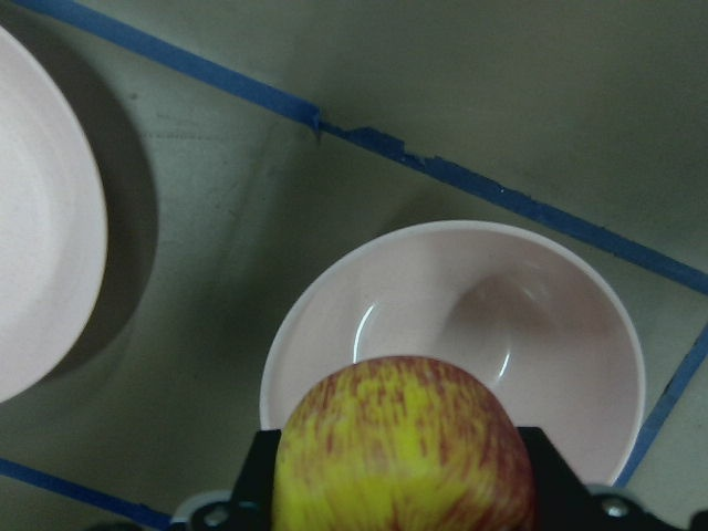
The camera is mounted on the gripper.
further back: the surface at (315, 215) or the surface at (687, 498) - The surface at (687, 498)
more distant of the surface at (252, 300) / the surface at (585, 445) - The surface at (252, 300)
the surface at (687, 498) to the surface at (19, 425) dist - 375 mm
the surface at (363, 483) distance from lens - 111 mm
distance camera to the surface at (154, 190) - 246 mm
